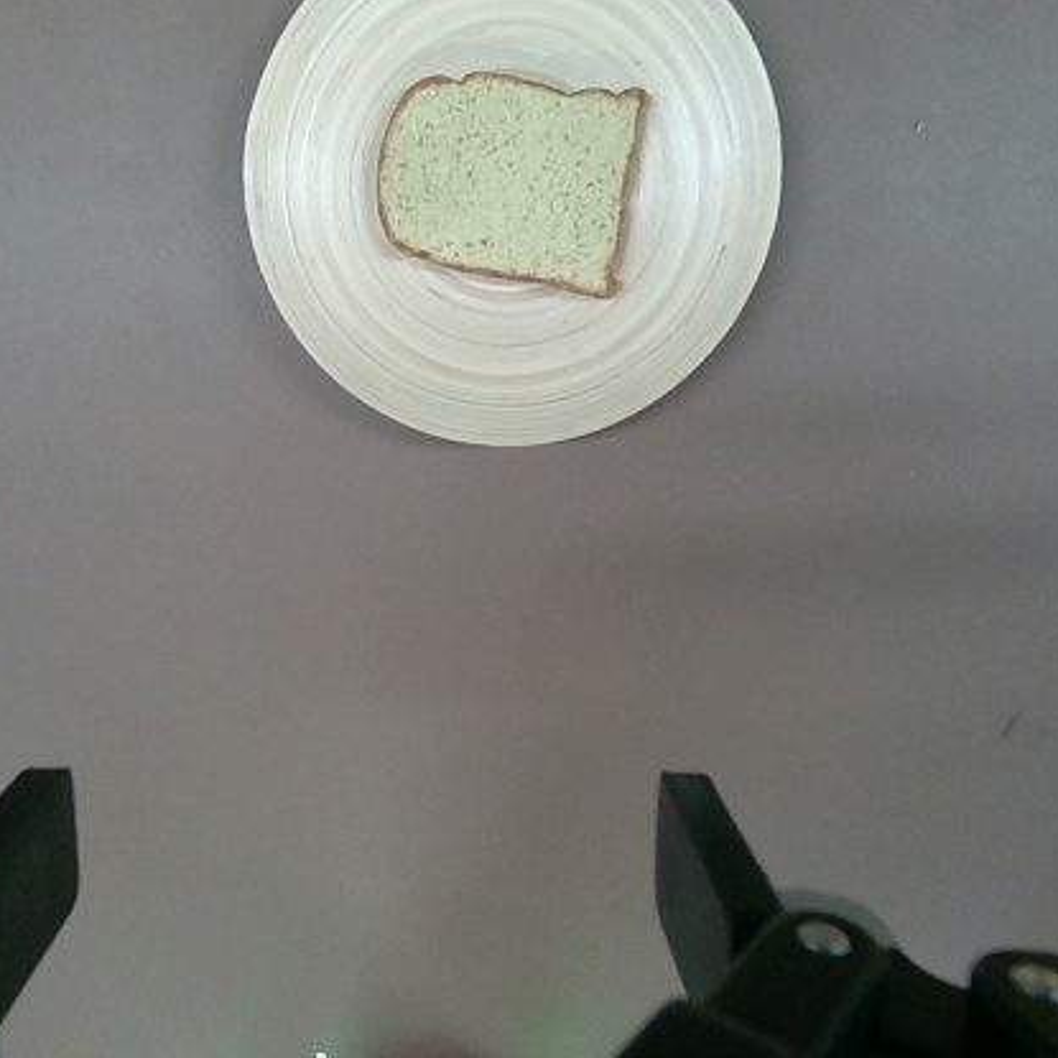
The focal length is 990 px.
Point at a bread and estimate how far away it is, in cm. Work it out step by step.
Location: (516, 179)
Edges: (380, 149), (629, 195)
Apparent span = √((629 − 380)² + (195 − 149)²) = 253 px
Real span ≈ 14.5 cm
Depth = focal length × real span / apparent span = 990 × 14.5 / 253 = 56.7 cm
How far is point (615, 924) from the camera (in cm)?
66.1
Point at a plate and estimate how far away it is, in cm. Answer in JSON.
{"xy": [345, 297], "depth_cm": 59.0}
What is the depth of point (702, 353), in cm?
56.9
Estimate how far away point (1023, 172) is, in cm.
57.4
